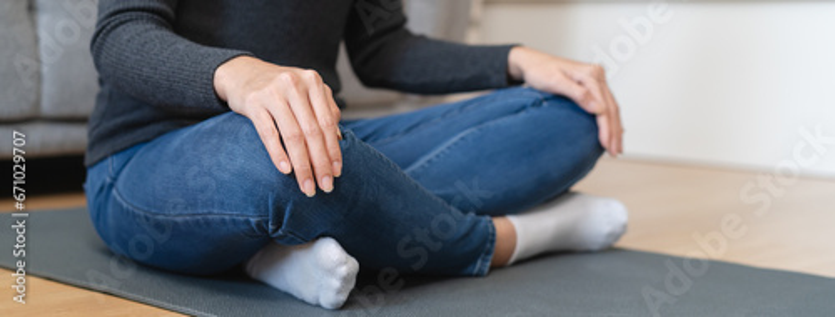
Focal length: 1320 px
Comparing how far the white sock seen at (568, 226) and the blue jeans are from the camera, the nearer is the blue jeans.
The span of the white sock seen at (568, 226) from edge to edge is 0.08 metres.
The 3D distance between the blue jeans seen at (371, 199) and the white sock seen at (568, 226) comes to 0.49 metres.
